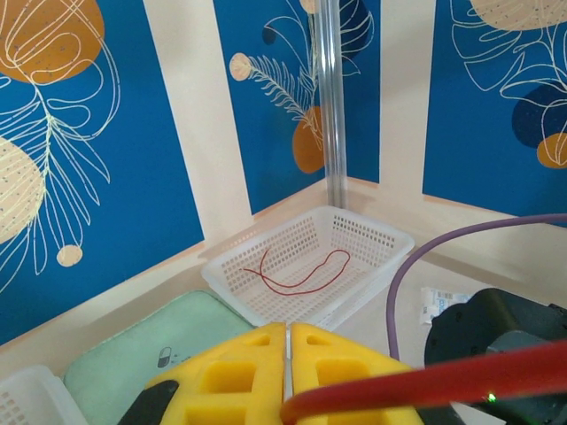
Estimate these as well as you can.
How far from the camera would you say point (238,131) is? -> Estimated at 27.5 inches.
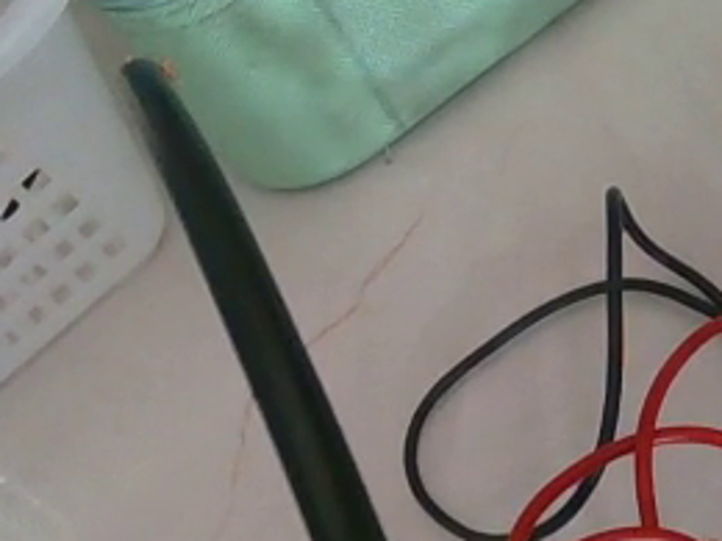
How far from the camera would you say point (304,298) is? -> Estimated at 12.7 inches.
